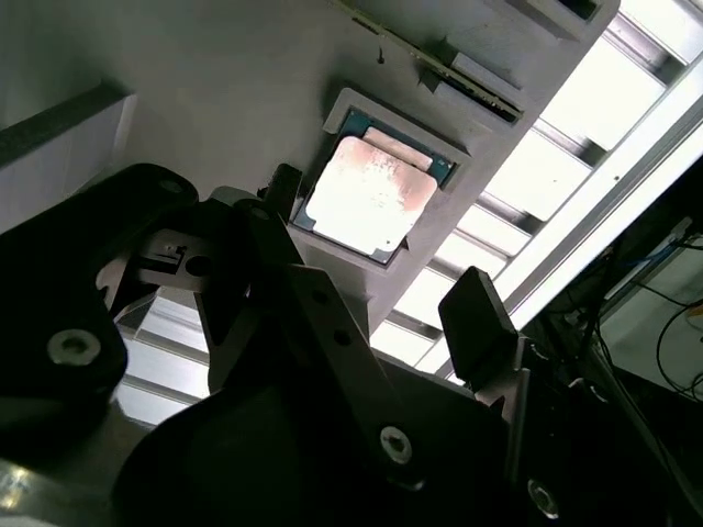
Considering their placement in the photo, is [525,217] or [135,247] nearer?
[135,247]

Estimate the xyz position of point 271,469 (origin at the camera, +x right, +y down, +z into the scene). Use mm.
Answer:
(-11, 30, 62)

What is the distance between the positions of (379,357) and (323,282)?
0.066ft

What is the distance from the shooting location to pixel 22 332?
5.9 cm

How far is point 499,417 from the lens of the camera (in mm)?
93

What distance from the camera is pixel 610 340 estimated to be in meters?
1.223

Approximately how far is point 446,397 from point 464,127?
0.118 metres

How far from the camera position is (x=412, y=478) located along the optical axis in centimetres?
6.2

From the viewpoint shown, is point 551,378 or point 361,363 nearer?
point 361,363

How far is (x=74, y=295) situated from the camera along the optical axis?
6.8 cm

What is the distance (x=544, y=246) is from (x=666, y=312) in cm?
123.0

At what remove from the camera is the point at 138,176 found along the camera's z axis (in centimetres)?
10.1

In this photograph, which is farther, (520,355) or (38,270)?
(520,355)

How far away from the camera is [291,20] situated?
15.2 centimetres

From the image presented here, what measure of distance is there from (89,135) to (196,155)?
0.042 meters

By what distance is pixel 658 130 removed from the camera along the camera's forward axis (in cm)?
18.2

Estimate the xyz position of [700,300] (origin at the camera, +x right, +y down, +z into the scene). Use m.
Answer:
(0.931, 0.107, 1.143)

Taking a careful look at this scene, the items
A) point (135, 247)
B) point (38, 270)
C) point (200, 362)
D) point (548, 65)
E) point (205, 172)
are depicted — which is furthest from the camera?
point (200, 362)

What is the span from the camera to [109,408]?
0.063 metres

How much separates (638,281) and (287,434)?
1.281m

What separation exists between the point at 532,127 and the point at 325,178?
88 mm

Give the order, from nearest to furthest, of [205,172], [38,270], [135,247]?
[38,270], [135,247], [205,172]

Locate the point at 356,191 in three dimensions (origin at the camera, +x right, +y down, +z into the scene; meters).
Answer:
(0.002, -0.027, 0.171)
